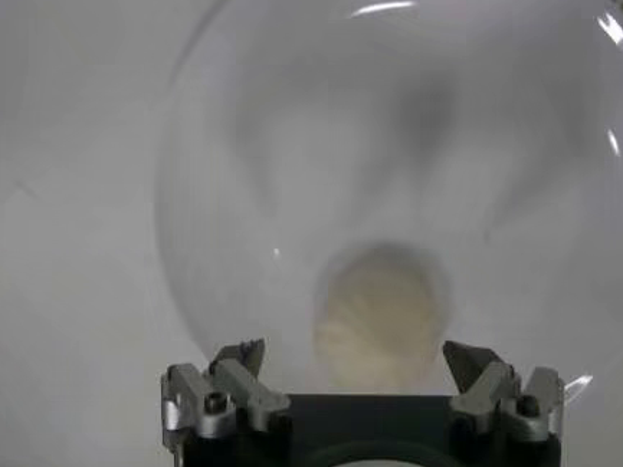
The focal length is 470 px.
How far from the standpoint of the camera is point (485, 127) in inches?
11.46

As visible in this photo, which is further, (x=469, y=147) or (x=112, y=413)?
(x=112, y=413)

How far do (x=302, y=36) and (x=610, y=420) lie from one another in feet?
1.076

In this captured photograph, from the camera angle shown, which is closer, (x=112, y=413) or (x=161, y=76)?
(x=161, y=76)

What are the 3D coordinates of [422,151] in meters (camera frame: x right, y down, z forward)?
(0.070, -0.052, 0.296)

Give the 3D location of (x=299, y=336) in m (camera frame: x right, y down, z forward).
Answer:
(-0.007, 0.069, 0.313)

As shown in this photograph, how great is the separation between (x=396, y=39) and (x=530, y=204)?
13.4 cm

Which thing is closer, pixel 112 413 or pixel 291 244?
pixel 291 244

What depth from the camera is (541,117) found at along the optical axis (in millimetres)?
286

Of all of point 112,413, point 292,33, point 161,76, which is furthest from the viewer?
point 112,413

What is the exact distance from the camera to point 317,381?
31.3 centimetres

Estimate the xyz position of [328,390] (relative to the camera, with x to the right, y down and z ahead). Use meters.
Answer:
(0.012, 0.105, 0.313)

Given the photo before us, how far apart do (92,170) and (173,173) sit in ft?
0.215

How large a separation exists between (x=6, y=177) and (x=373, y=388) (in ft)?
0.921

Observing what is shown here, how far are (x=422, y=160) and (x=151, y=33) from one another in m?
0.189

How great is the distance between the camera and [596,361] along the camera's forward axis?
300 millimetres

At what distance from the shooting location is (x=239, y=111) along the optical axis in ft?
0.952

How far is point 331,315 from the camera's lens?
0.311 metres

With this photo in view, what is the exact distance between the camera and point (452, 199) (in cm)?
29.9

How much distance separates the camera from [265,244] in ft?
1.012

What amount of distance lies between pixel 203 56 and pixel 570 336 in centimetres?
29.0

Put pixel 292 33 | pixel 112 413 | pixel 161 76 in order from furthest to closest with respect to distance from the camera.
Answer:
1. pixel 112 413
2. pixel 161 76
3. pixel 292 33

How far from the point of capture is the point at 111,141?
31.2 centimetres
